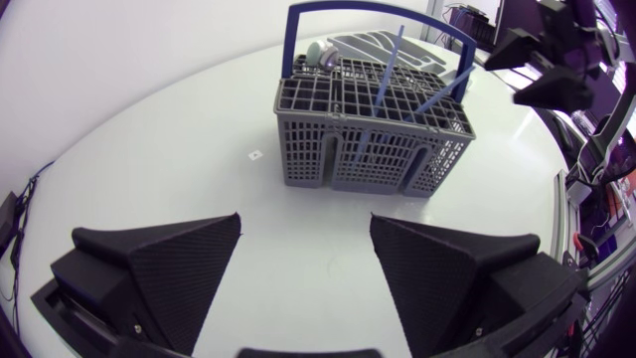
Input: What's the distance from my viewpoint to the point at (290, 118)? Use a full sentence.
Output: Relative to the camera, the point at (290, 118) sits at a depth of 21.2 cm.
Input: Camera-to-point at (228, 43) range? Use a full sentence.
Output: Seen from the camera, the point at (228, 43) lies at a depth of 54.0 cm.
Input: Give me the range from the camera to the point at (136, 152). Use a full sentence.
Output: The camera is separated from the point at (136, 152) by 32.5 cm.
